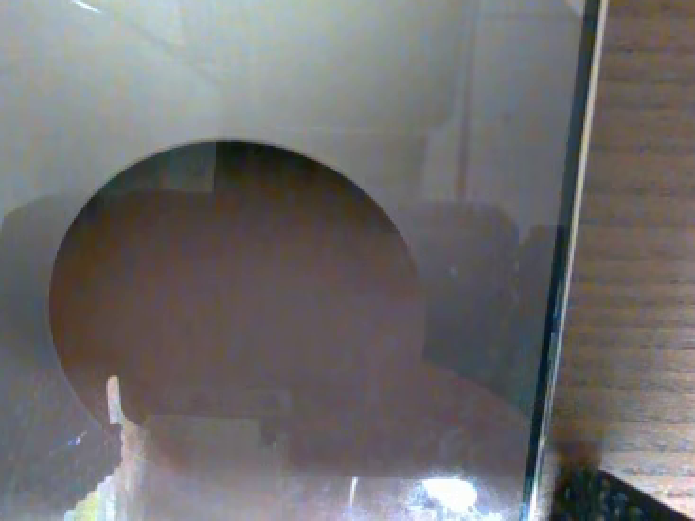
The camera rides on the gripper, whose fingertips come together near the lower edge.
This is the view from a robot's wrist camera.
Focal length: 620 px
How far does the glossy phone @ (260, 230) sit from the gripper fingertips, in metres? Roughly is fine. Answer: about 0.05 m
